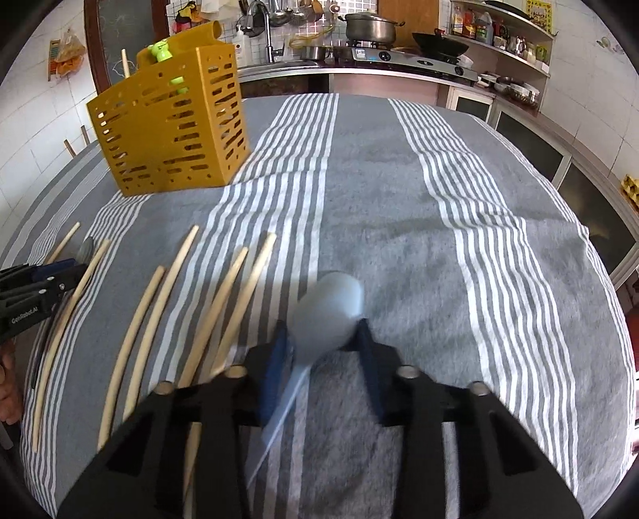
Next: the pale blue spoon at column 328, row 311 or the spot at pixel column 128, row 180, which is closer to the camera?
pale blue spoon at column 328, row 311
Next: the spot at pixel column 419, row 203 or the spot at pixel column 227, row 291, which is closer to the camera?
spot at pixel column 227, row 291
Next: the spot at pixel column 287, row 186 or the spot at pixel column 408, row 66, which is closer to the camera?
spot at pixel column 287, row 186
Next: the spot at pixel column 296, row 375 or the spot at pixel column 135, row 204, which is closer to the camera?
spot at pixel column 296, row 375
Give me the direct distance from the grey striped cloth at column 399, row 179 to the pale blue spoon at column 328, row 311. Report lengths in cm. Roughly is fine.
14
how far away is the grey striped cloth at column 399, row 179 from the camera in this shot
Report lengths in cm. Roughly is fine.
20
